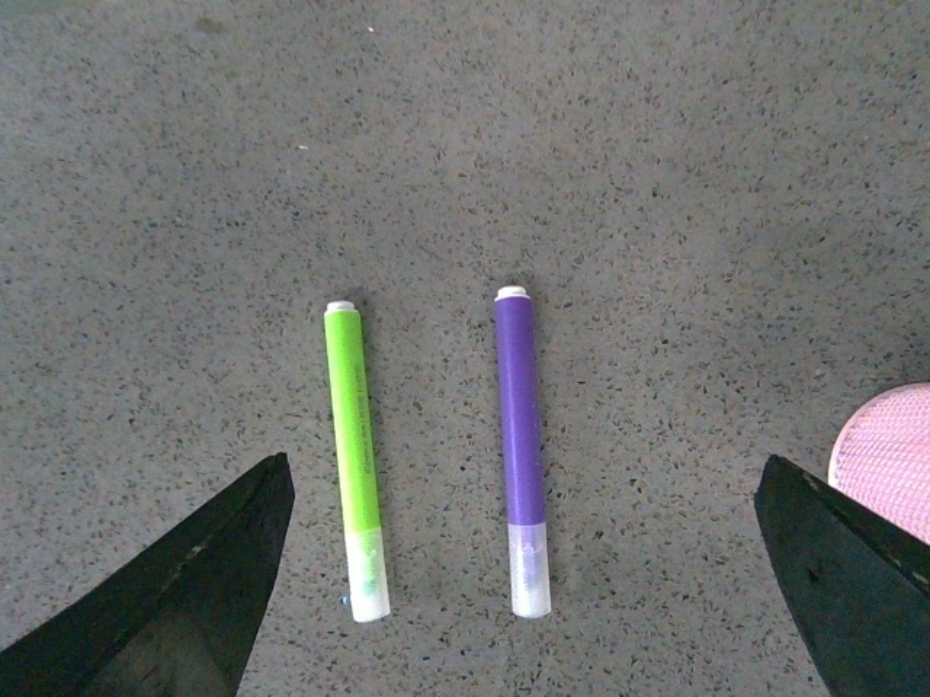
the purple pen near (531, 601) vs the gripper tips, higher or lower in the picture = lower
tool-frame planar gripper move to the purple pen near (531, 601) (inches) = right by 0.7, down by 4.9
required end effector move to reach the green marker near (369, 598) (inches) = left by 1.9, down by 5.2, forward by 3.0
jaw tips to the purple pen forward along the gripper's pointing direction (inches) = 2.7
